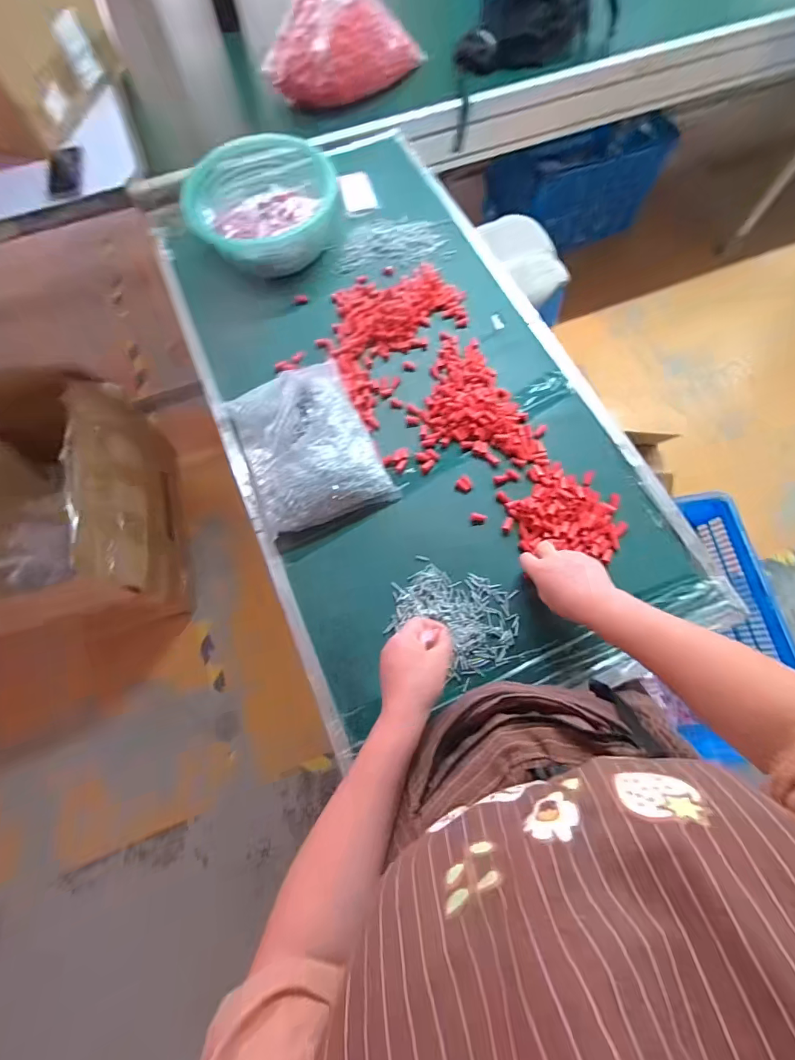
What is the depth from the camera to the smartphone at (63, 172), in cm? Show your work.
Edges: (65, 147), (65, 198)
Real span across the line of sight ≈ 11.4 cm
Apparent span = 198 − 147 = 51 px
Focal length ≈ 410 px
Distance from the camera = focal length × real span / apparent span = 410 × 11.4 / 51 = 91.6 cm
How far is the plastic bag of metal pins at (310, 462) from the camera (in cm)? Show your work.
Edges: (282, 371), (336, 520)
Real span across the line of sight ≈ 25.0 cm
Apparent span = √((336 − 282)² + (520 − 371)²) = 158 px
Distance from the camera = focal length × real span / apparent span = 410 × 25.0 / 158 = 64.9 cm
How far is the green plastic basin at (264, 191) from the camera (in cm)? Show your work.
Edges: (179, 206), (341, 206)
Real span across the line of sight ≈ 31.0 cm
Apparent span = 341 − 179 = 162 px
Distance from the camera = focal length × real span / apparent span = 410 × 31.0 / 162 = 78.5 cm
